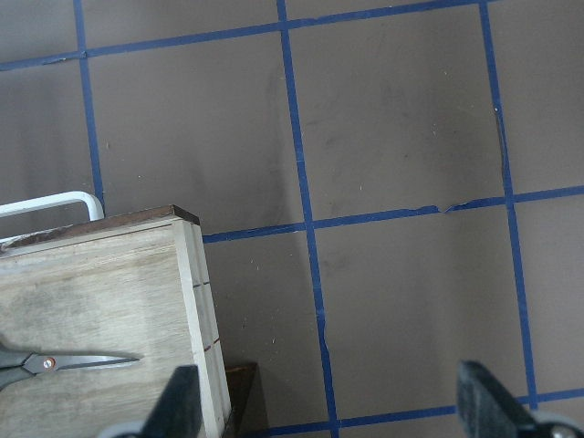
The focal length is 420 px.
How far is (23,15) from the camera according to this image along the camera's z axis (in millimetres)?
499

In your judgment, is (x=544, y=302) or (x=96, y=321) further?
(x=544, y=302)

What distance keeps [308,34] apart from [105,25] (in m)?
0.240

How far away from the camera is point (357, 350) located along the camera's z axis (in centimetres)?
49.7

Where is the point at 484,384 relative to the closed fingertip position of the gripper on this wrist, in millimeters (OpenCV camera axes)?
(44, -9, -35)

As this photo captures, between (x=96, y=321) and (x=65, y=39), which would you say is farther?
(x=65, y=39)

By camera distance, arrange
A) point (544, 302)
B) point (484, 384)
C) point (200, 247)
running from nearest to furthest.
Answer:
point (484, 384) → point (200, 247) → point (544, 302)

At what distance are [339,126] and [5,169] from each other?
398 millimetres

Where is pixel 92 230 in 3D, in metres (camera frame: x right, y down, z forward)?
(-0.171, 0.008, 0.361)

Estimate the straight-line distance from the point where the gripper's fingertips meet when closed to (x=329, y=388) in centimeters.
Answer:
36.6

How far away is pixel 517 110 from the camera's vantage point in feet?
1.625

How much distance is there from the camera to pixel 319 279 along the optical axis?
0.498 meters

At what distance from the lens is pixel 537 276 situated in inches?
19.51

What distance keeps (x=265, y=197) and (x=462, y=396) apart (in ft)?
1.236

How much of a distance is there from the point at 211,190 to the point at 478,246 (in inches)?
12.61

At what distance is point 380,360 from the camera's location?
497 mm

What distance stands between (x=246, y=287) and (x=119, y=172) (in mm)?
202

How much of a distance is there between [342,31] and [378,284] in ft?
0.982

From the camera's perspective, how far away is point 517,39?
495 millimetres

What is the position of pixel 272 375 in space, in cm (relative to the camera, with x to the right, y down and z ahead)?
(-2.5, 18.2, 49.8)

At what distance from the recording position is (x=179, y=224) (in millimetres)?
357

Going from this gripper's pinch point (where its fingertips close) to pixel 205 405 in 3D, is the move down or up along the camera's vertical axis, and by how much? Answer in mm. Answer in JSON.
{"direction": "down", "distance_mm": 84}

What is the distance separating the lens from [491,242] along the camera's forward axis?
496mm

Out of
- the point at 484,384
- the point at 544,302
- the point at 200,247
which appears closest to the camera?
the point at 484,384

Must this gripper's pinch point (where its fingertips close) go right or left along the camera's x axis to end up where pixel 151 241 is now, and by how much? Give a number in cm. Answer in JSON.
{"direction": "left", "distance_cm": 14.1}

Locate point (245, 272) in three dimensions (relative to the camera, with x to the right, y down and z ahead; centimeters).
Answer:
(-5.6, 6.1, 49.8)

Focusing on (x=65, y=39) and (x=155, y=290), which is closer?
(x=155, y=290)
